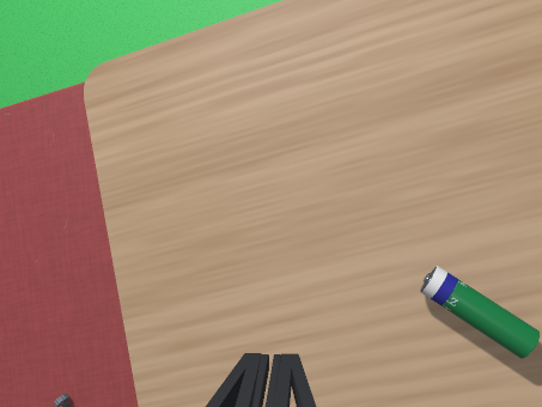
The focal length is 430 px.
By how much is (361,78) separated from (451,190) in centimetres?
7.1

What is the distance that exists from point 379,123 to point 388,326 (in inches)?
3.85

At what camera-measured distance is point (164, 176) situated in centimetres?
23.9

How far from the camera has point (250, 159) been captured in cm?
22.6

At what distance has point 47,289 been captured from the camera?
0.834 feet

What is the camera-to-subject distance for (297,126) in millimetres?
221

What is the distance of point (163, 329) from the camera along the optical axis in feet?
0.759

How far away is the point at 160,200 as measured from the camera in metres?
0.239

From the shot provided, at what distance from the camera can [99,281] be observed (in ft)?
0.804

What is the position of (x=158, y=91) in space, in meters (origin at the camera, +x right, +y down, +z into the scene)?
(-0.061, -0.061, 0.245)

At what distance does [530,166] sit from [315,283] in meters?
0.114

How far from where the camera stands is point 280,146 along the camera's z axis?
8.75 inches

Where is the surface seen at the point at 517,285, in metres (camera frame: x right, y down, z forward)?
(0.111, 0.037, 0.184)

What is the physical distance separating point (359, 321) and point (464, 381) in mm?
54
